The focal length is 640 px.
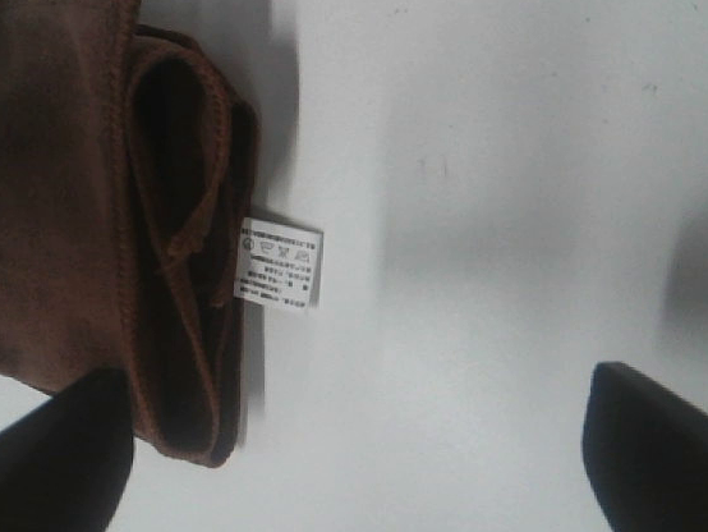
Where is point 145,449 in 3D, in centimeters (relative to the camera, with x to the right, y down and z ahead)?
(-7.6, 6.7, 23.7)

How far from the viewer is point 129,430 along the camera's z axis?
12.1 cm

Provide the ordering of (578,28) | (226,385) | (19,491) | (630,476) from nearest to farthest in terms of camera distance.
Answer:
(19,491), (630,476), (578,28), (226,385)

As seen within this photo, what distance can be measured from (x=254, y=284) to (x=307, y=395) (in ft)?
0.124

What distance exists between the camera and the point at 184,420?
19.4 cm

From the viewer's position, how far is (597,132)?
145mm

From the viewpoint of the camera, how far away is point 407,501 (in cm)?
19.0

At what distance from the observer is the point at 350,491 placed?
0.650ft

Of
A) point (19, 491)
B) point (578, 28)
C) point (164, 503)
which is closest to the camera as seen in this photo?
point (19, 491)

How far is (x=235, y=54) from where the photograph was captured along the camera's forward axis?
0.603ft

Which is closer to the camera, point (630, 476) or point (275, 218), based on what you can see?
point (630, 476)

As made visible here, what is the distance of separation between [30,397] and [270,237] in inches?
5.58

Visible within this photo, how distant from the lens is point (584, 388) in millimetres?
159

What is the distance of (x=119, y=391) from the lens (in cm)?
11.6

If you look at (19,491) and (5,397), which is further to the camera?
(5,397)

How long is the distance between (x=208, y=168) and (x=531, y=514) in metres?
0.125

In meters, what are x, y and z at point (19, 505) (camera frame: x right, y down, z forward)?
(-0.043, 0.031, 0.084)

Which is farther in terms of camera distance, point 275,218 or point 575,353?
point 275,218

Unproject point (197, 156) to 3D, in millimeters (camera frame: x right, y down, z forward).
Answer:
(-41, -29, 168)

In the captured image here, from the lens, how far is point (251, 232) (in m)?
0.191

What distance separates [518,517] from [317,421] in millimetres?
63

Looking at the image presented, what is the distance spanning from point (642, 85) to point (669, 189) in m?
0.024
